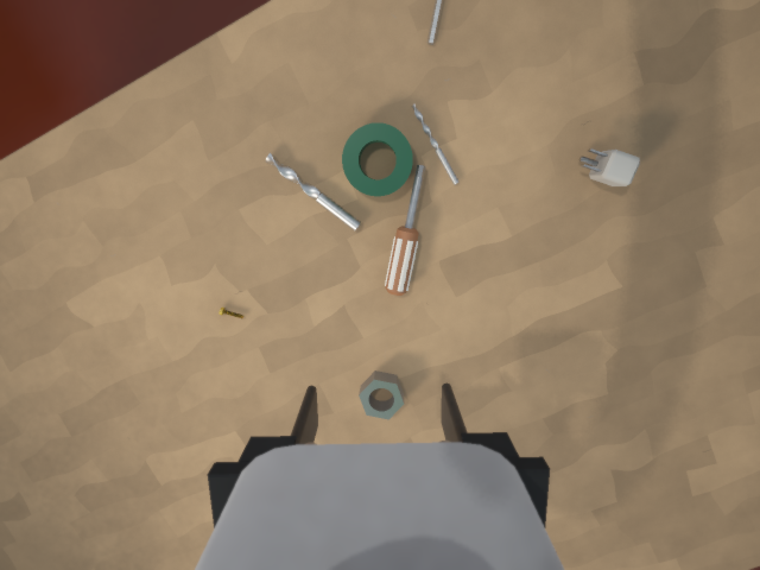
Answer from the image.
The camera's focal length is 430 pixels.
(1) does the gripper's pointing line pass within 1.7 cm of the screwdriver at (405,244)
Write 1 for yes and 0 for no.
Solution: 0
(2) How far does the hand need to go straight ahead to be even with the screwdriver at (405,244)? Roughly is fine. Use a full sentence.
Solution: Only counting the approach direction, the screwdriver at (405,244) is forward of the fingertip plane by 23 cm.
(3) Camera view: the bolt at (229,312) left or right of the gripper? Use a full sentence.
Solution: For alignment with the bolt at (229,312), the direction of travel is left.
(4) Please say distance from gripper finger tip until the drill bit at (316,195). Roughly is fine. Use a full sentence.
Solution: From the end effector fingertips to the drill bit at (316,195) it is 26 cm.
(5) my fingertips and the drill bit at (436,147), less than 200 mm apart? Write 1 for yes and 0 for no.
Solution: 0
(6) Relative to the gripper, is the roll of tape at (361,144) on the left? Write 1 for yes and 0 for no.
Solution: 1
